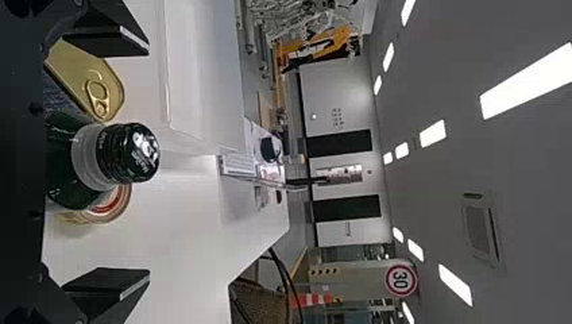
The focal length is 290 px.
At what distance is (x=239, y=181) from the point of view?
1.086 m

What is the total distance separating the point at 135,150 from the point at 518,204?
11.396 ft

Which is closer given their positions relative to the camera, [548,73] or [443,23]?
[548,73]

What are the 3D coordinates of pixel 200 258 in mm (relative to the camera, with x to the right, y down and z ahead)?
(-156, 170, 509)

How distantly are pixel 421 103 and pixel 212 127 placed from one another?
17.303 ft

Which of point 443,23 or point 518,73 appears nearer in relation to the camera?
point 518,73

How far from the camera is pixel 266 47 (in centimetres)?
526.7

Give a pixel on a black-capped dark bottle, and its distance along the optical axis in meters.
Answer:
[100,162], 0.166 meters

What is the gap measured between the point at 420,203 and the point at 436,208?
0.874m

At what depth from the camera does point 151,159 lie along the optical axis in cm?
18.6

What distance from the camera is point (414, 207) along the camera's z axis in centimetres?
622.3

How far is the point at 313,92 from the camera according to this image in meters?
8.446

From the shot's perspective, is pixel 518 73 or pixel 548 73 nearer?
pixel 548 73

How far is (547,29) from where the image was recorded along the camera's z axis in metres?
2.258

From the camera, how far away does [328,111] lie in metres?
8.391

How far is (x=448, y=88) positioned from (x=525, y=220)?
205.8 cm

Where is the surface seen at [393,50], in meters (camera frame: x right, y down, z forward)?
(2.283, -2.438, 6.446)

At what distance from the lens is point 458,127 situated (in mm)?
3882
